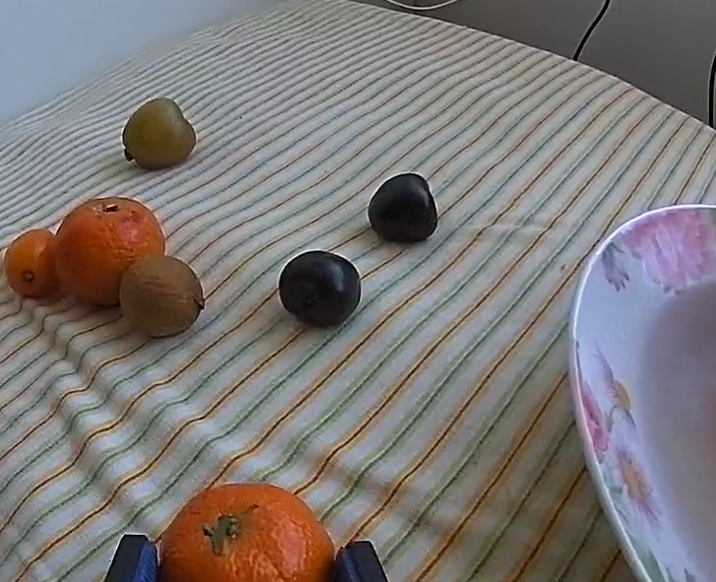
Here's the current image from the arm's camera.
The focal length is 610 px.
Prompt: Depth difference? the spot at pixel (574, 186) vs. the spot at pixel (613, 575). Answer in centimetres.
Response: 12.4 centimetres

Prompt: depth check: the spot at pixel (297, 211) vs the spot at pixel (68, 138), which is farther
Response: the spot at pixel (68, 138)

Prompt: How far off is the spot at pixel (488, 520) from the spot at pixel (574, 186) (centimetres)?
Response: 16.4 centimetres

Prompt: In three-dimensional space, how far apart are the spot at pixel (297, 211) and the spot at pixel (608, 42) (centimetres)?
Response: 37.0 centimetres

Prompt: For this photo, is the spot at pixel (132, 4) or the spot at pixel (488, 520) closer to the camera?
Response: the spot at pixel (488, 520)

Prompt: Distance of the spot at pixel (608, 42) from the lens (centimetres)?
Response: 45.3 centimetres

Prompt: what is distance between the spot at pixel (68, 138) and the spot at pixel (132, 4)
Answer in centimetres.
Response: 14.0 centimetres

